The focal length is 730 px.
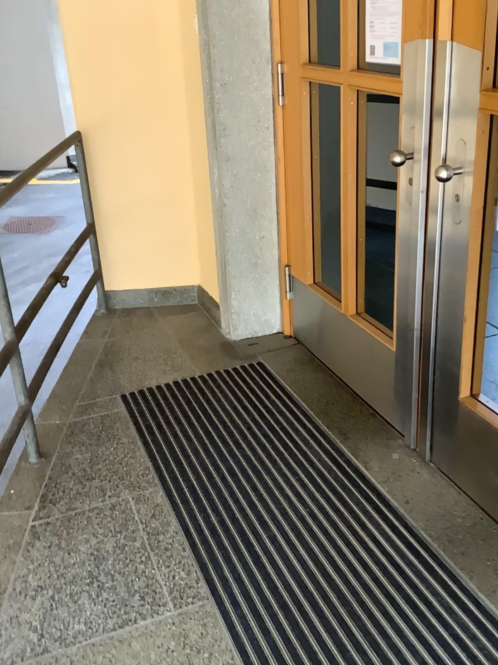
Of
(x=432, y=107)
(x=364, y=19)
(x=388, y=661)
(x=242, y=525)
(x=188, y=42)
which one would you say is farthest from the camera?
(x=188, y=42)

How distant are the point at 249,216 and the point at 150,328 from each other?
836 mm

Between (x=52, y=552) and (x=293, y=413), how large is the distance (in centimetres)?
105

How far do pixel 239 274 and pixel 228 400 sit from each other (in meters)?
0.62

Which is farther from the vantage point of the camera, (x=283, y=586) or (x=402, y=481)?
(x=402, y=481)

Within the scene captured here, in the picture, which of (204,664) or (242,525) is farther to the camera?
(242,525)

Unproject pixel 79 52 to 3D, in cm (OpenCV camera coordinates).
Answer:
(-79, -130, 333)

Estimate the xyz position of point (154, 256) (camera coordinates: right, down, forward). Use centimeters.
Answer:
(-50, -40, 380)

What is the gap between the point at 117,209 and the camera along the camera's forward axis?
3677mm

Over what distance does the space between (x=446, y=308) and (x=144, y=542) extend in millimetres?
1140

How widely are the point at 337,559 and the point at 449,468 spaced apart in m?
0.51

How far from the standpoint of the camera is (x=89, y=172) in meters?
3.55

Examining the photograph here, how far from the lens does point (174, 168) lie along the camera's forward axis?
11.7ft

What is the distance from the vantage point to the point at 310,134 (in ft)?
9.33

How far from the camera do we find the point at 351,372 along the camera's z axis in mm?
2894

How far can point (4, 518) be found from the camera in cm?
232

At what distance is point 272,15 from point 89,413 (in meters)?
1.72

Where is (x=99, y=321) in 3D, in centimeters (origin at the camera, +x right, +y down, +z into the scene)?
(-76, -6, 369)

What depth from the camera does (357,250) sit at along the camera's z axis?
2.67 meters

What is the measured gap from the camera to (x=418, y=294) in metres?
2.27

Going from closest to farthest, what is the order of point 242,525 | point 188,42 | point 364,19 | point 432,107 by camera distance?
1. point 432,107
2. point 242,525
3. point 364,19
4. point 188,42

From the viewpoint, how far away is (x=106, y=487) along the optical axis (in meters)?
2.45

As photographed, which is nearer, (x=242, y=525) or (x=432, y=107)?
(x=432, y=107)
